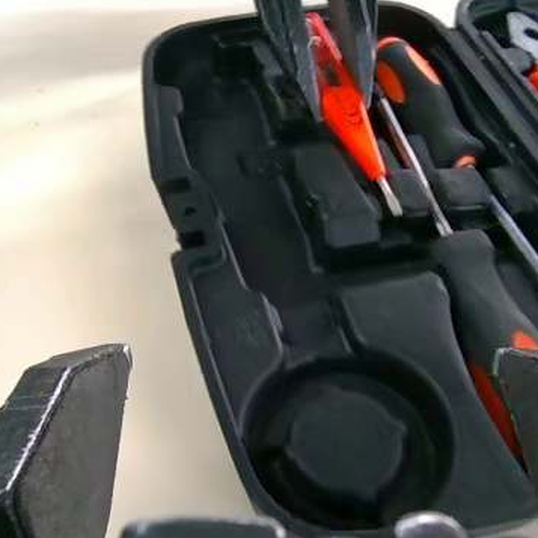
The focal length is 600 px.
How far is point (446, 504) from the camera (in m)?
0.154
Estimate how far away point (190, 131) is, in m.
0.250
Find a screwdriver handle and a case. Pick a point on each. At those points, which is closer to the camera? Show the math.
Screwdriver handle: at (410, 85), depth ≈ 24.3 cm
Case: at (353, 418), depth ≈ 17.6 cm
Depths: 17.6 < 24.3
Closer: case
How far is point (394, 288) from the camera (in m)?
0.193
